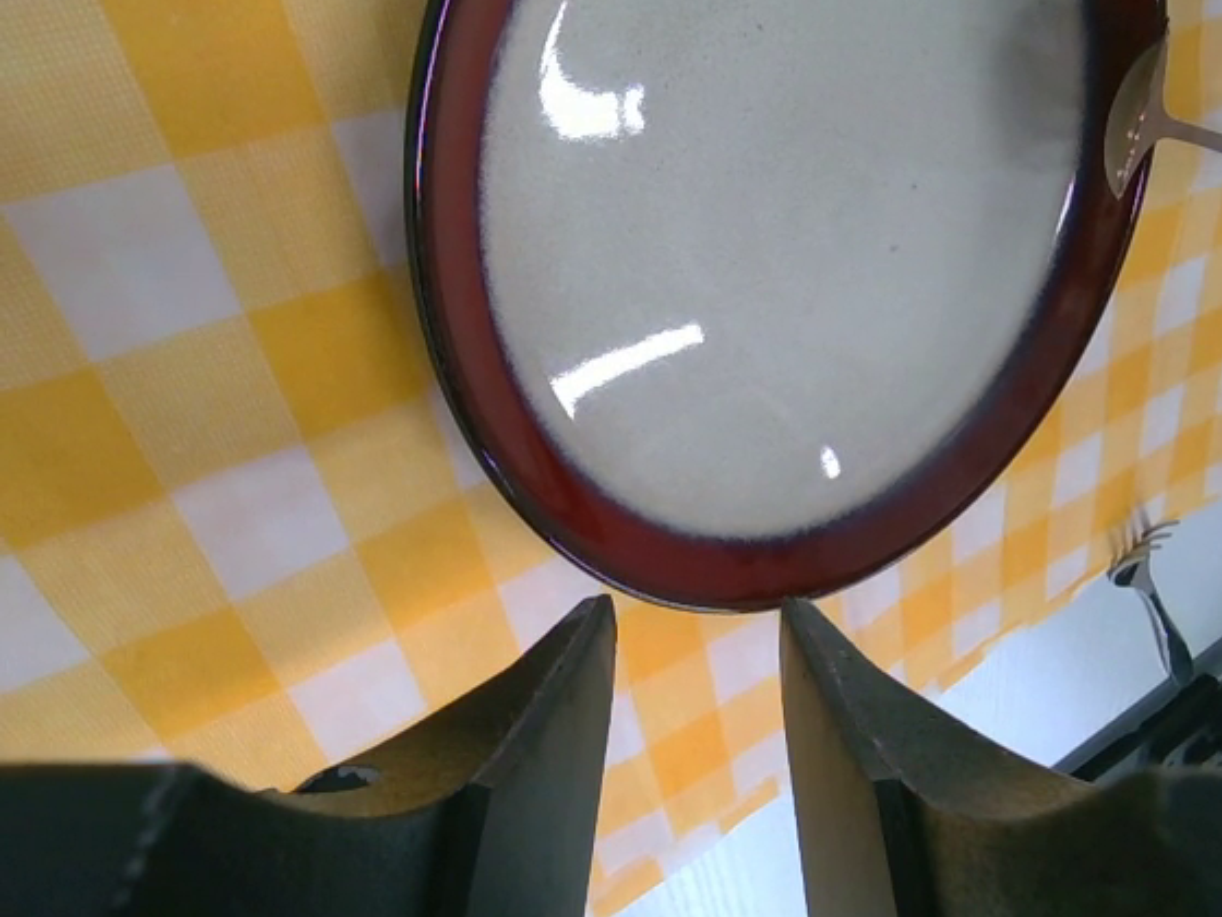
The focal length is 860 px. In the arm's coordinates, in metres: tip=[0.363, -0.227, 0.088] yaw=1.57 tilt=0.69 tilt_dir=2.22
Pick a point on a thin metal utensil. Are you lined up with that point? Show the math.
Thin metal utensil: pixel (1137, 544)
Spot straight below the gripper: (567, 502)
Gap right in the image ≈ 0.264 m
Gap up in the image ≈ -0.100 m
Image right, in the arm's axes = (cos(yaw), sin(yaw)) = (cos(1.57), sin(1.57)) = (0.001, 1.000)
Image up, in the arm's axes = (-sin(yaw), cos(yaw)) = (-1.000, 0.001)
Move = gap right · image right + gap up · image up = 0.264 · (0.001, 1.000) + (-0.100) · (-1.000, 0.001) = (0.100, 0.264) m
Target = tip + move = (0.363, -0.227) + (0.100, 0.264) = (0.463, 0.037) m
Length of the move = √(0.100² + 0.264²) = 0.282 m
Lined up (within 0.02 m)? 0.282 ≥ 0.02, so no
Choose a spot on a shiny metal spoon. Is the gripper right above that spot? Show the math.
Shiny metal spoon: pixel (1142, 121)
Spot straight below the gripper: (567, 502)
Gap right in the image ≈ 0.158 m
Gap up in the image ≈ 0.072 m
Image right, in the arm's axes = (cos(yaw), sin(yaw)) = (cos(1.57), sin(1.57)) = (0.001, 1.000)
Image up, in the arm's axes = (-sin(yaw), cos(yaw)) = (-1.000, 0.001)
Move = gap right · image right + gap up · image up = 0.158 · (0.001, 1.000) + 0.072 · (-1.000, 0.001) = (-0.072, 0.158) m
Target = tip + move = (0.363, -0.227) + (-0.072, 0.158) = (0.291, -0.069) m
Length of the move = √((-0.072)² + 0.158²) = 0.174 m
Lined up (within 0.02 m)? 0.174 ≥ 0.02, so no
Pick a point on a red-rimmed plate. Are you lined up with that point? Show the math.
Red-rimmed plate: pixel (769, 249)
Spot straight below the gripper: (567, 502)
Gap right in the image ≈ 0.057 m
Gap up in the image ≈ 0.046 m
Image right, in the arm's axes = (cos(yaw), sin(yaw)) = (cos(1.57), sin(1.57)) = (0.001, 1.000)
Image up, in the arm's axes = (-sin(yaw), cos(yaw)) = (-1.000, 0.001)
Move = gap right · image right + gap up · image up = 0.057 · (0.001, 1.000) + 0.046 · (-1.000, 0.001) = (-0.046, 0.057) m
Target = tip + move = (0.363, -0.227) + (-0.046, 0.057) = (0.317, -0.170) m
Length of the move = √((-0.046)² + 0.057²) = 0.073 m
Lined up (within 0.02 m)? 0.073 ≥ 0.02, so no
